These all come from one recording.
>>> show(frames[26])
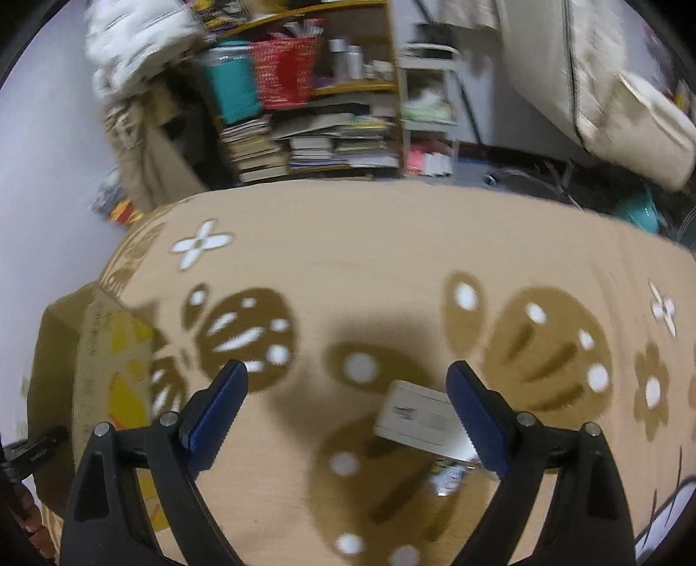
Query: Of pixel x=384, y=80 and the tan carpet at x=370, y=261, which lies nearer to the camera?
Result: the tan carpet at x=370, y=261
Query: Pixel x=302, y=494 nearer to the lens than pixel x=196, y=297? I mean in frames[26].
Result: yes
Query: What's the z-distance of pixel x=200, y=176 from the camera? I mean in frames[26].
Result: ~95.6 cm
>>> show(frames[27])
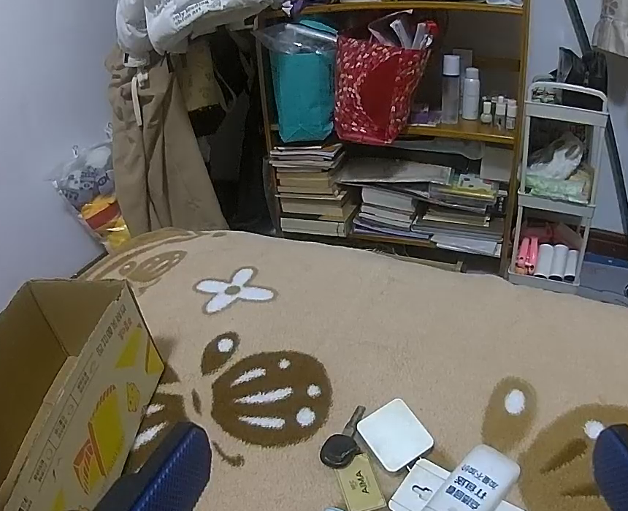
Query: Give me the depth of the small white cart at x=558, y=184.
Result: ~95.6 cm
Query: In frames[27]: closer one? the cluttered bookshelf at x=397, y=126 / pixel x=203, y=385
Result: pixel x=203, y=385
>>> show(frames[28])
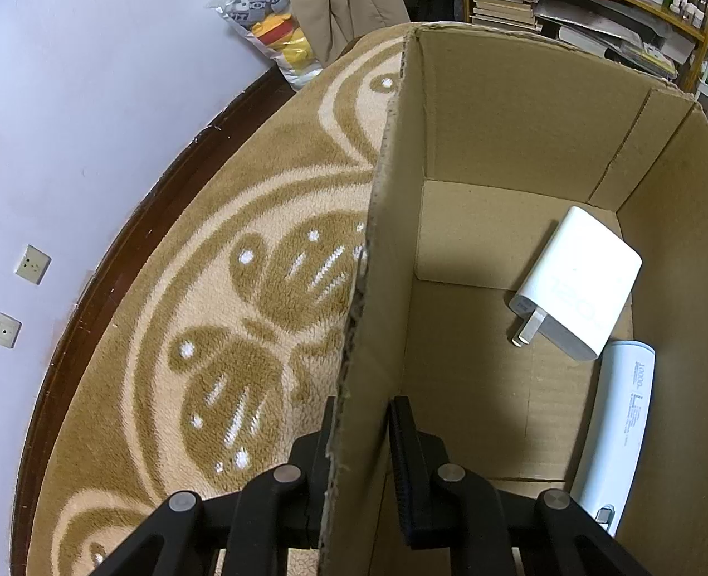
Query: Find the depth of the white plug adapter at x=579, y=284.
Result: ~13.5 cm
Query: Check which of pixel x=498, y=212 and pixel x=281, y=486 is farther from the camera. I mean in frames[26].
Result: pixel x=498, y=212
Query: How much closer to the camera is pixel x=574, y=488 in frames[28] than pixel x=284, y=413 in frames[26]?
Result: 8.9 cm
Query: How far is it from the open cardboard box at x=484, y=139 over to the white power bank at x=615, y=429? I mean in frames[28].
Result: ~15.6 cm
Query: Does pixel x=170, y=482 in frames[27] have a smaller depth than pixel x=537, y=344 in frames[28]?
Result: yes
